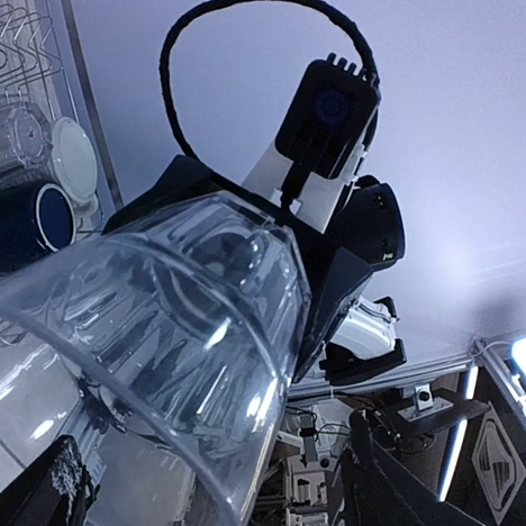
- To push the cream mug off the nearer of the photo's left and right edges, which side of it do I poke, left or right?
= right
- Does the cream mug come after or before the image centre in a left-to-right scan?
= before
